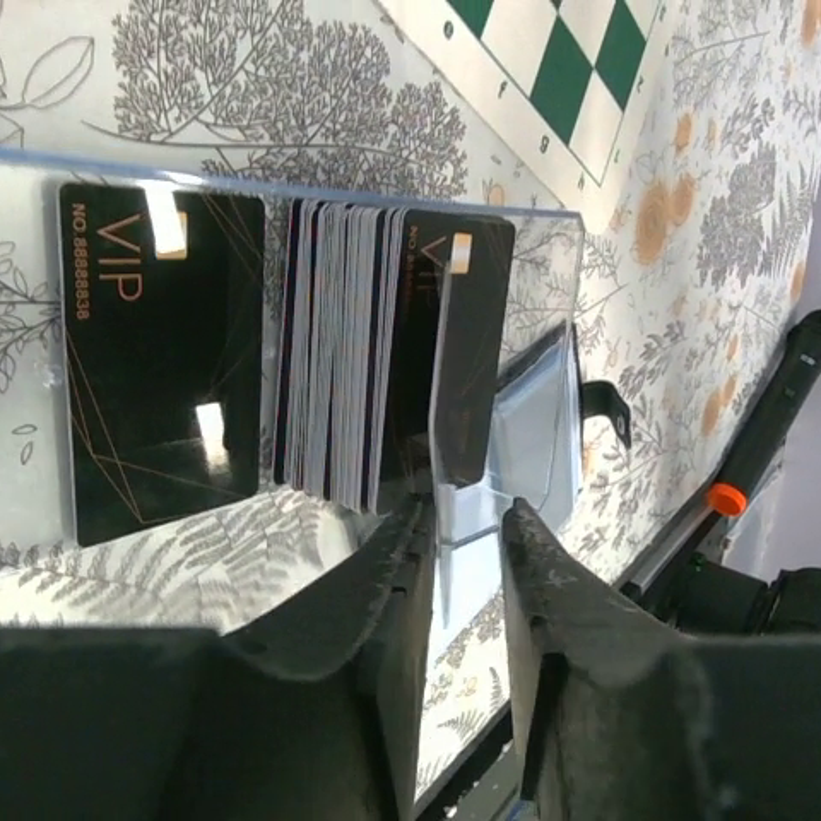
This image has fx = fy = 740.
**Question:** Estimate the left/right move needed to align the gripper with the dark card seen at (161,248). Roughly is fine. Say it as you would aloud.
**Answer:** Left by seven centimetres

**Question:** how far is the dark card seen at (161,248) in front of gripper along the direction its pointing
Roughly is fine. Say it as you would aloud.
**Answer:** Six centimetres

